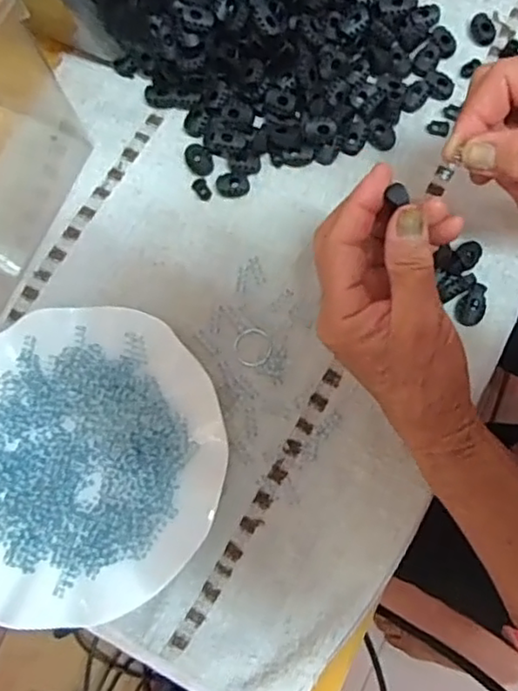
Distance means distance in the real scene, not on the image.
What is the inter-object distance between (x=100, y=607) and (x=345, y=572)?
14.3 cm

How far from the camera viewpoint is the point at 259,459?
407mm

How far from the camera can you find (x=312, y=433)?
40.4 centimetres

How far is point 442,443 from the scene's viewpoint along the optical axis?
320 millimetres

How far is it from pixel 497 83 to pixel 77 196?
296mm

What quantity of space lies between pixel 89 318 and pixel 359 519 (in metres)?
0.211

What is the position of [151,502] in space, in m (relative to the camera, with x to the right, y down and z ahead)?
(-0.062, 0.094, 0.402)

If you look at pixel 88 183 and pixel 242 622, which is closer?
pixel 242 622

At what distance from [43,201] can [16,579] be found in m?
0.245

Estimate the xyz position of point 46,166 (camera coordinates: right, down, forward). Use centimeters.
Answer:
(-14.6, -12.7, 46.5)

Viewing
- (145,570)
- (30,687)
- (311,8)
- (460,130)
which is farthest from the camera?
(30,687)

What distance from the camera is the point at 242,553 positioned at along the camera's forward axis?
1.307 feet

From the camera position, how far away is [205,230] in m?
0.442

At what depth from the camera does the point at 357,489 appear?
39.4 cm

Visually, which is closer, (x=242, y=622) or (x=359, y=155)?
(x=242, y=622)

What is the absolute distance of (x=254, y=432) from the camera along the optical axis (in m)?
0.409

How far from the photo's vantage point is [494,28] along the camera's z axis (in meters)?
0.431

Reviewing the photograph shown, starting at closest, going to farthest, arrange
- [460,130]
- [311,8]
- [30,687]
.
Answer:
[460,130], [311,8], [30,687]

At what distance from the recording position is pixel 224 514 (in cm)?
40.2

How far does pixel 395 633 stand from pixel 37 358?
63.0cm

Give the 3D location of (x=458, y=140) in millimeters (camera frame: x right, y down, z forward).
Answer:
(98, -101, 297)

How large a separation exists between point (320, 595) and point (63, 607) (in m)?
0.148

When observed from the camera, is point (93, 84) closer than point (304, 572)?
No
